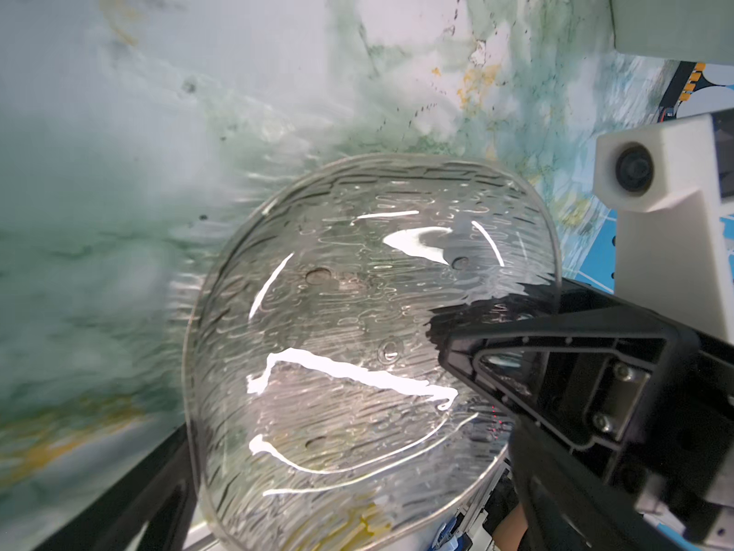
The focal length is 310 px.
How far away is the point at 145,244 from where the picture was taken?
0.228ft

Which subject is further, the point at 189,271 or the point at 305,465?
the point at 305,465

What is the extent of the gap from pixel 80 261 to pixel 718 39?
1.079ft

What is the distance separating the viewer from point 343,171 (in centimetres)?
10.0

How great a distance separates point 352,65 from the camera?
0.282 ft

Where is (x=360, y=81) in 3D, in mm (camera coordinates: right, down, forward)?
(-2, -55, 90)

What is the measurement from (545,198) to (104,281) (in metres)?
0.30

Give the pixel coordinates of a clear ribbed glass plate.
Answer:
(351, 334)

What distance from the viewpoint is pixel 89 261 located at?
0.06 meters

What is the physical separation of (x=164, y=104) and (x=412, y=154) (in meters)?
0.09

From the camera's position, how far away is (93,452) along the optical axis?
8.3 centimetres

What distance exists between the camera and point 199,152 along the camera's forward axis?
6.9 cm

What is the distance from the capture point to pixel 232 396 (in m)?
0.10

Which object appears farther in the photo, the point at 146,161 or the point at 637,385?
the point at 637,385

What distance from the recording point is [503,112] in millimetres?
157

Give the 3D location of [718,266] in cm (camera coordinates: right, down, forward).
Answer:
(13.4, -0.3, 12.1)

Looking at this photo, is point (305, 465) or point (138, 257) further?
point (305, 465)

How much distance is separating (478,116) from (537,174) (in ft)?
0.38
